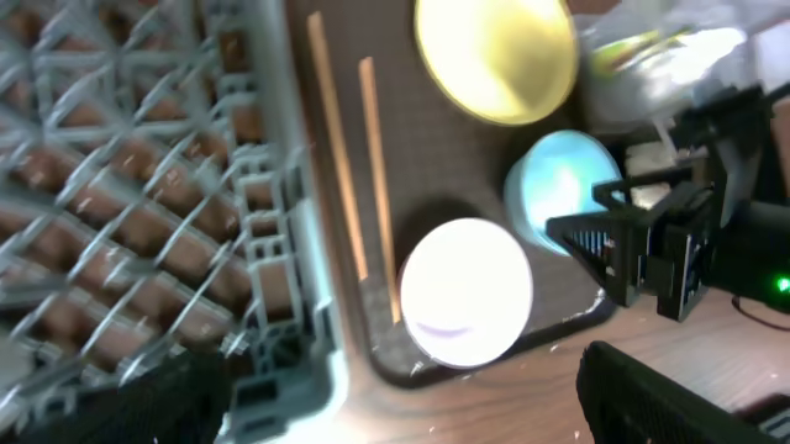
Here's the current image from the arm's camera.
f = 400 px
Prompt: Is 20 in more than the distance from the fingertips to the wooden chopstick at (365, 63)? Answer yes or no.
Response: Yes

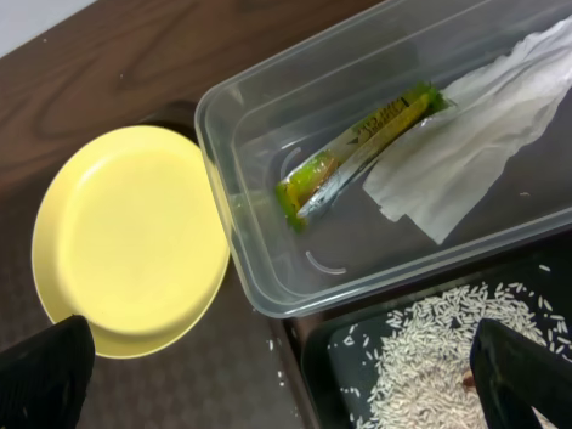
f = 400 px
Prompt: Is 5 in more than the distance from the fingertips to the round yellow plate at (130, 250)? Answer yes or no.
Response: No

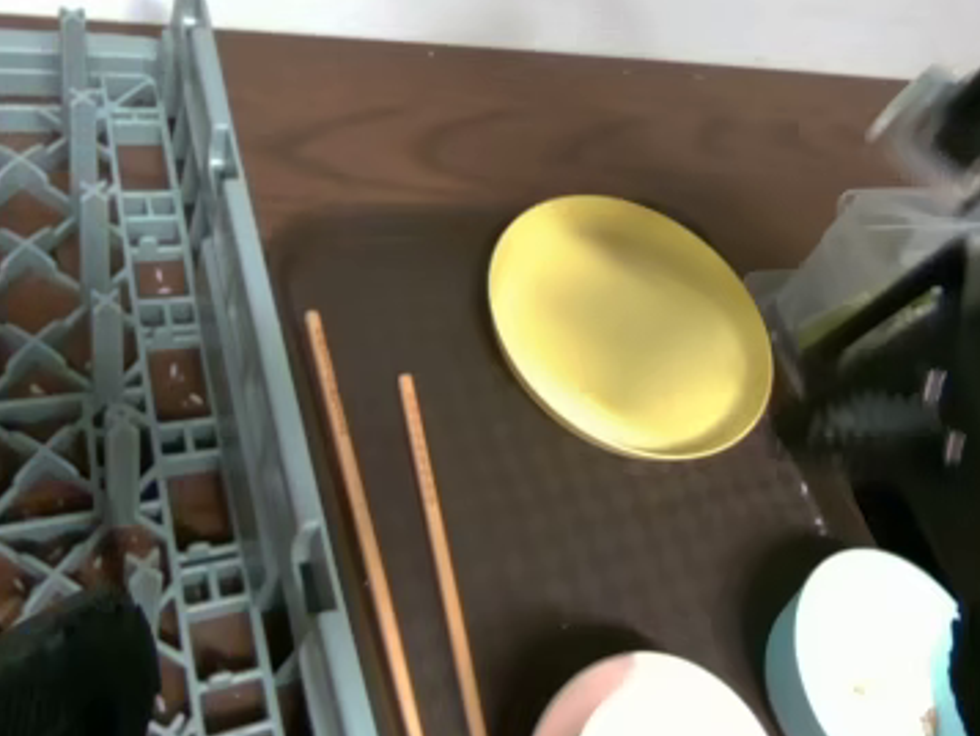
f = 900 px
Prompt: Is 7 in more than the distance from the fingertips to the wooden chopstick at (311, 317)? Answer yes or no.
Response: No

